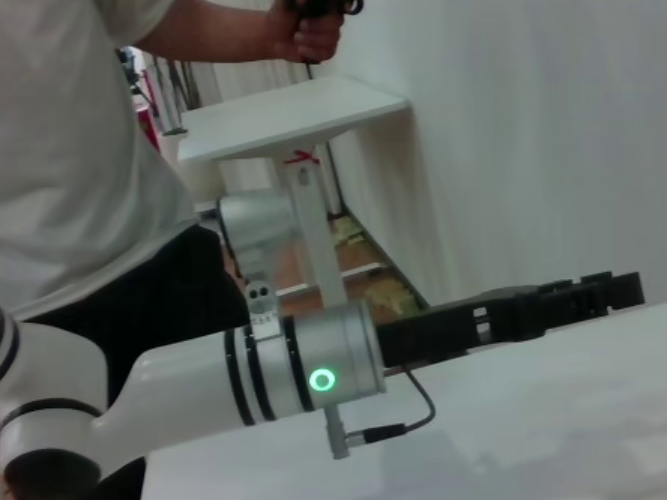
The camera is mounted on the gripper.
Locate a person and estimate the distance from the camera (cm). (59, 125), 93.2 centimetres
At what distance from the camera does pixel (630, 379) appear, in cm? 66.7
